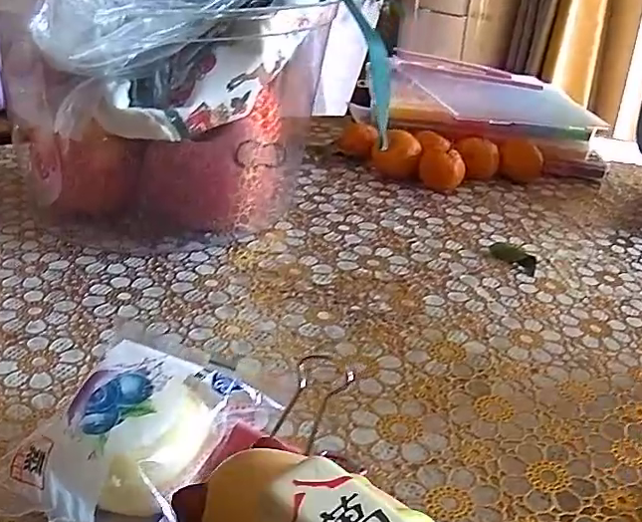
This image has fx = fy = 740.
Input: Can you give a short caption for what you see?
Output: Packaged snacks, a clear plastic tub and some fruit sit on a table with a floral-patterned cover.
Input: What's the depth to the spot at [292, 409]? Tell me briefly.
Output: About 32 cm from the camera.
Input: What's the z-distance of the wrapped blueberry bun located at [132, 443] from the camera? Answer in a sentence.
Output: The depth is 24 cm.
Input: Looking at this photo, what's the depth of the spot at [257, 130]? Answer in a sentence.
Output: It's about 44 cm away.
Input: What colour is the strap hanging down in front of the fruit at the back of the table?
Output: The strap is teal.
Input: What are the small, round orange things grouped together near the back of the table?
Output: They are small citrus fruits that look like mandarins or tangerines.
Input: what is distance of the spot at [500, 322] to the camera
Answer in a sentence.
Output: The spot at [500, 322] sits about 40 cm away.
